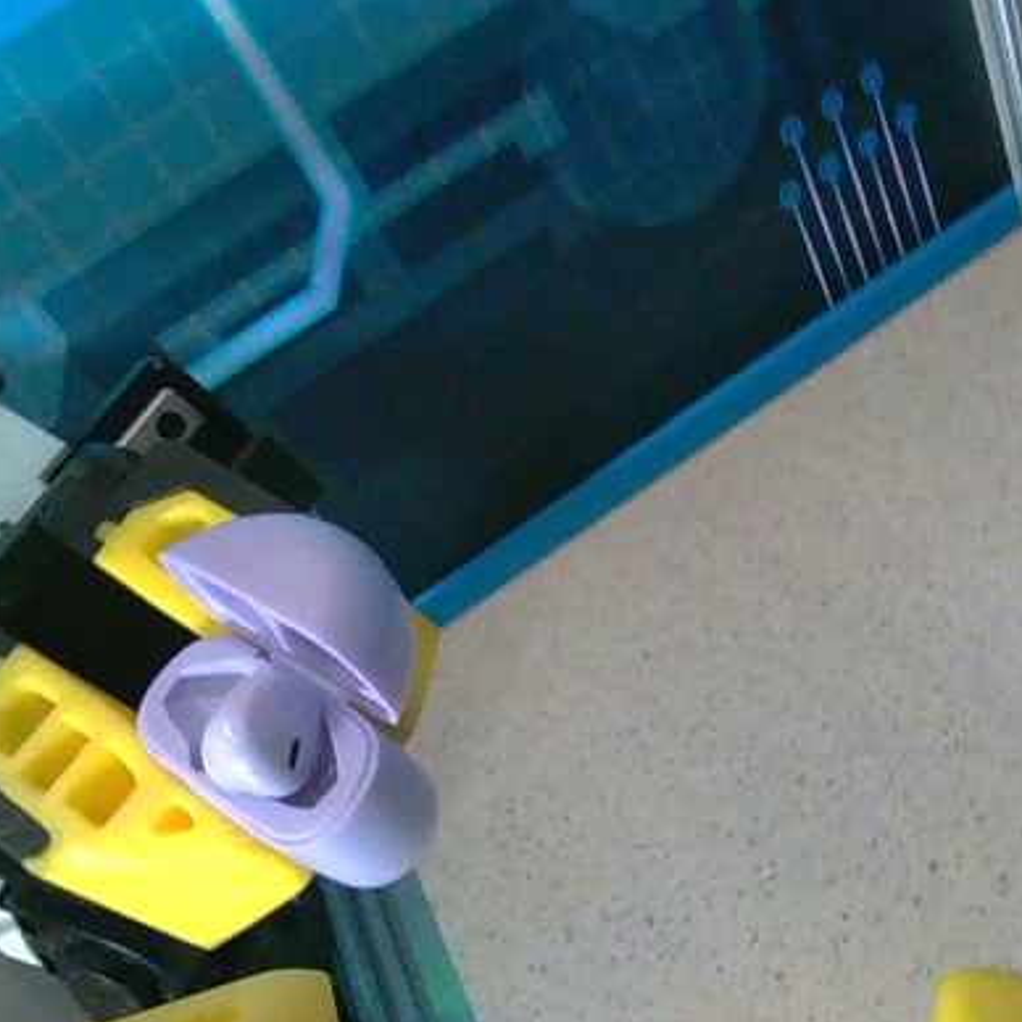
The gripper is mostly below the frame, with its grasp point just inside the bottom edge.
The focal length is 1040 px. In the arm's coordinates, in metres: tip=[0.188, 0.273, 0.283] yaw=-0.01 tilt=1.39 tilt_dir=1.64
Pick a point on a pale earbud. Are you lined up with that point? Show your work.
Pale earbud: at (262, 744)
Spot straight below the gripper: below the image
Error right in the image ~ -0.043 m
Error up in the image ~ 0.041 m
Image right, in the arm's axes = (cos(yaw), sin(yaw)) = (cos(-0.01), sin(-0.01)) = (1.000, -0.010)
Image up, in the arm's axes = (-sin(yaw), cos(yaw)) = (0.010, 1.000)
Move = error right * image right + error up * image up = -0.043 * (1.000, -0.010) + 0.041 * (0.010, 1.000) = (-0.043, 0.041) m
Goal = tip + move = (0.188, 0.273) + (-0.043, 0.041) = (0.145, 0.314) m
Distance to move = sqrt((-0.043)**2 + 0.041**2) = 0.059 m
Lined up (within 0.02 m)? 0.059 >= 0.02, so no
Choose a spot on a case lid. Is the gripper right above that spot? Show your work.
Case lid: at (285, 580)
Spot straight below the gripper: below the image
Error right in the image ~ -0.036 m
Error up in the image ~ 0.056 m
Image right, in the arm's axes = (cos(yaw), sin(yaw)) = (cos(-0.01), sin(-0.01)) = (1.000, -0.010)
Image up, in the arm's axes = (-sin(yaw), cos(yaw)) = (0.010, 1.000)
Move = error right * image right + error up * image up = -0.036 * (1.000, -0.010) + 0.056 * (0.010, 1.000) = (-0.035, 0.056) m
Goal = tip + move = (0.188, 0.273) + (-0.035, 0.056) = (0.153, 0.329) m
Distance to move = sqrt((-0.035)**2 + 0.056**2) = 0.066 m
Lined up (within 0.02 m)? 0.066 >= 0.02, so no
